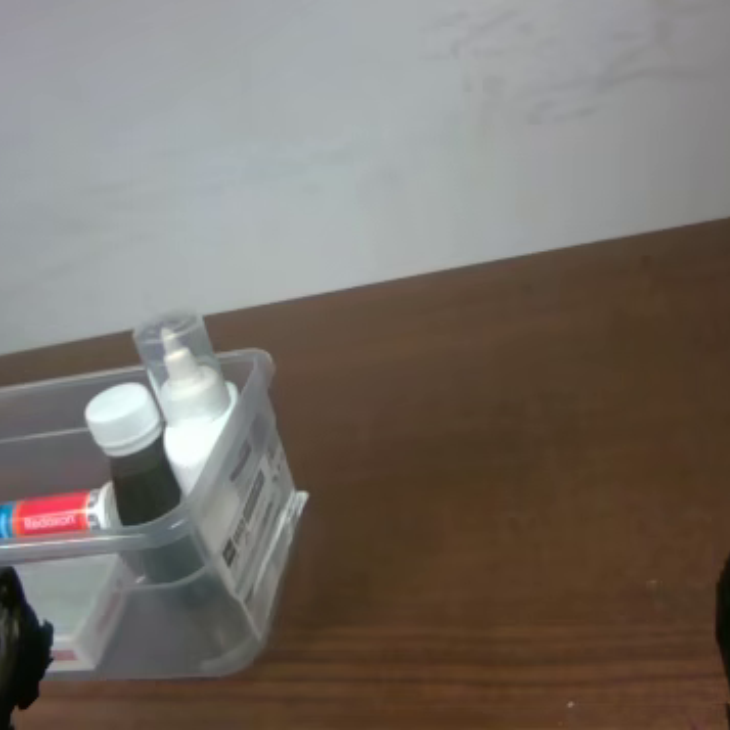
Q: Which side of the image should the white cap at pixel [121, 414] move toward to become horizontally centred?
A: Right.
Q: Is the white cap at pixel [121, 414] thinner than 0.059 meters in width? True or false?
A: True.
